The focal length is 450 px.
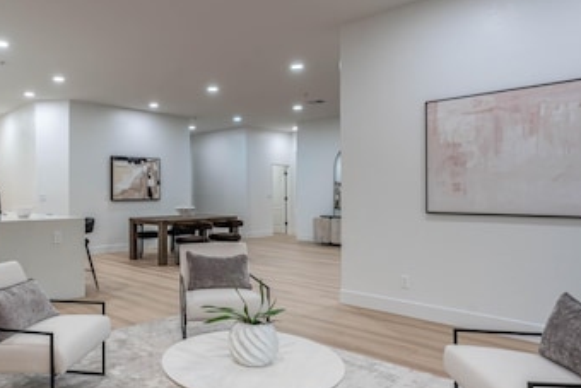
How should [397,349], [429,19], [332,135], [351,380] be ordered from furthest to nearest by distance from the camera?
1. [332,135]
2. [429,19]
3. [397,349]
4. [351,380]

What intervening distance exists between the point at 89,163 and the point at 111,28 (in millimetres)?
4187

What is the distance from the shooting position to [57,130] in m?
7.99

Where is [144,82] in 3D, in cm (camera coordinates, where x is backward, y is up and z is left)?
(-699, 180, 238)

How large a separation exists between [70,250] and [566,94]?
192 inches

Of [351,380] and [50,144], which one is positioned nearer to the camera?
[351,380]

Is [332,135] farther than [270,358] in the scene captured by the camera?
Yes

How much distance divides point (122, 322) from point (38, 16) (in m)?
3.16

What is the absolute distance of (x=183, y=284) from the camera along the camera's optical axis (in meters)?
3.84

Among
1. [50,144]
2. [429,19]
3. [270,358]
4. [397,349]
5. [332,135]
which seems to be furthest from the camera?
[332,135]

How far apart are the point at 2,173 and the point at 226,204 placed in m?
5.61

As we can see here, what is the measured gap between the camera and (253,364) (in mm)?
2352

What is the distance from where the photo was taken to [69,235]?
4.86m

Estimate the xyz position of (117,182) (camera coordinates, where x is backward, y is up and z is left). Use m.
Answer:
(-8.59, 0.24, 3.50)

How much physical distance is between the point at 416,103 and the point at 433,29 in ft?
2.22

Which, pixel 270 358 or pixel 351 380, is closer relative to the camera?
pixel 270 358

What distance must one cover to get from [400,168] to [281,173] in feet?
27.8

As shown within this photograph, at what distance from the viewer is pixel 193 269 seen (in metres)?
3.85

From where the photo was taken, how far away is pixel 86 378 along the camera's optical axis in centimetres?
284

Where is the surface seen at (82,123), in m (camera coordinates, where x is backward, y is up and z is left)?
(-8.05, 1.35, 3.99)

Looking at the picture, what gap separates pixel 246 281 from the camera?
3.97 m

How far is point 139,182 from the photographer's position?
8.98m

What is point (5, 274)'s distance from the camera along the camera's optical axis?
267cm
